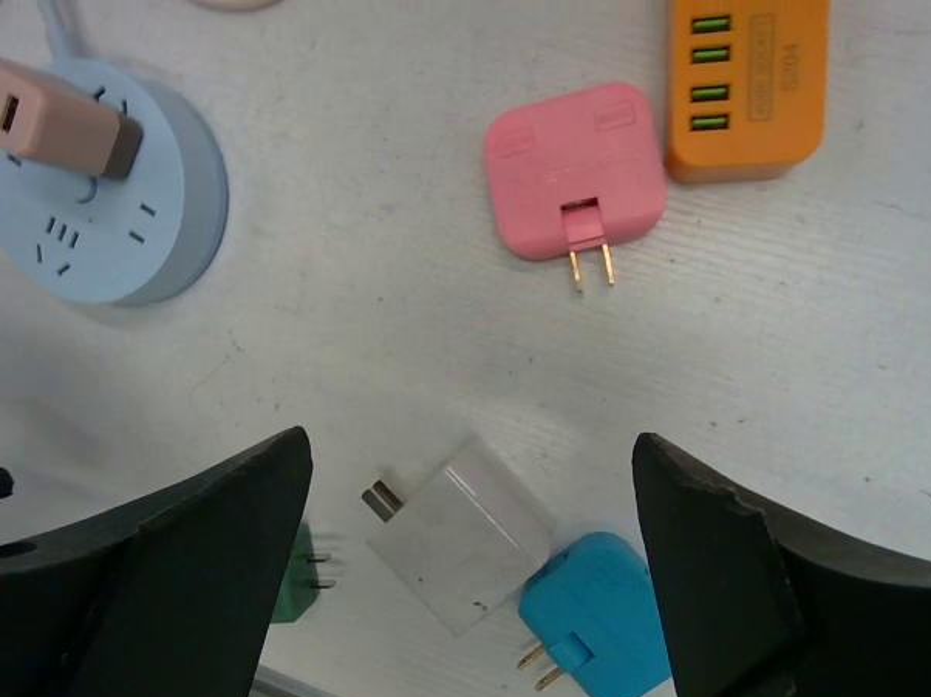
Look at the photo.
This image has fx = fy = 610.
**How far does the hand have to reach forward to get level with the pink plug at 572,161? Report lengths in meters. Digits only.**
0.126

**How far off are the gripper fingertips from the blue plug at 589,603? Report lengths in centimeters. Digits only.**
13.6

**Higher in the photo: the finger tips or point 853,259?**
point 853,259

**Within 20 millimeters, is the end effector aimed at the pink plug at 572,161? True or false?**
false

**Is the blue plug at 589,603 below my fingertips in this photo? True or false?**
true

